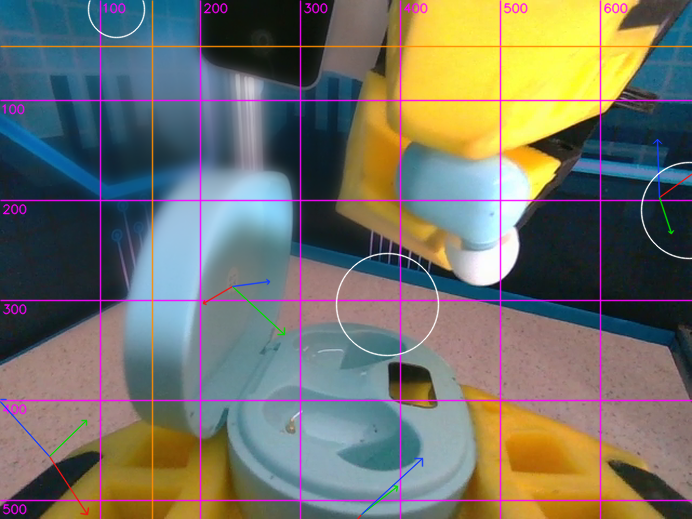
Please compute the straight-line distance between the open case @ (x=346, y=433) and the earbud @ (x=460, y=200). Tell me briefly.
Approximately 0.041 meters.
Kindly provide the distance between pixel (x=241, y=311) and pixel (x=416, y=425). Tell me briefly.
Best guess: 0.044 meters.
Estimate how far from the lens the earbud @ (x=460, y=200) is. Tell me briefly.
0.062 meters, roughly.
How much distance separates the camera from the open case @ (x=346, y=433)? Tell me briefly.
I'd say 0.068 meters.
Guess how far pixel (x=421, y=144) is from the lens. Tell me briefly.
The depth is 0.063 meters.
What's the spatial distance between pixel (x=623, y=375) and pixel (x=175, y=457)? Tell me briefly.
They're about 0.559 meters apart.
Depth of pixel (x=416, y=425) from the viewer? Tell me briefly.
The camera is 0.065 meters from pixel (x=416, y=425).
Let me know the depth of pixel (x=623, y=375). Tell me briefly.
Somewhere near 0.488 meters.
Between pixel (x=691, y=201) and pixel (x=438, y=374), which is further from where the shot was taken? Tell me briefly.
Pixel (x=691, y=201), it's more distant.
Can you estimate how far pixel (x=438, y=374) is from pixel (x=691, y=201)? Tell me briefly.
Around 0.626 meters, point to point.
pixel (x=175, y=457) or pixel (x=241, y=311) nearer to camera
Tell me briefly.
Should be pixel (x=175, y=457).
